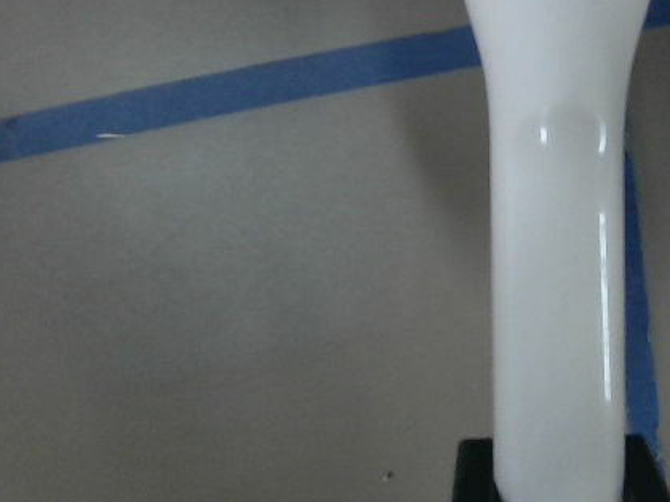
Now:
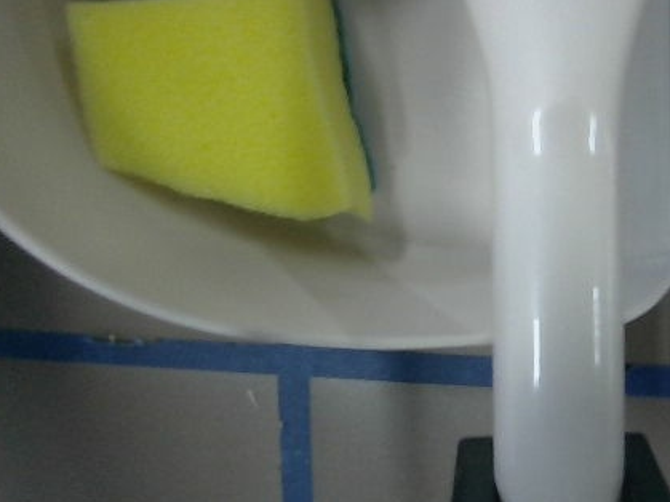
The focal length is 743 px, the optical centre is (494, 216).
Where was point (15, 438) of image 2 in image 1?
out of view
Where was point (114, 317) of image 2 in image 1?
out of view
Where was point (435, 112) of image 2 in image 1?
out of view
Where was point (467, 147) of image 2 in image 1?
out of view
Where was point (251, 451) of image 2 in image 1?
out of view
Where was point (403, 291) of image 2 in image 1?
out of view
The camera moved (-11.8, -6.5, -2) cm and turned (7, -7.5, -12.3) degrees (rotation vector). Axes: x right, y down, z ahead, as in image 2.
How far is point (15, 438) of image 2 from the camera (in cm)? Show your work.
In image 1: out of view, so can't triangulate
Depth by eye ≈ 23.9 cm
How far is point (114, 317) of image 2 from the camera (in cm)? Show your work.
In image 1: out of view, so can't triangulate
Depth by eye ≈ 22.5 cm
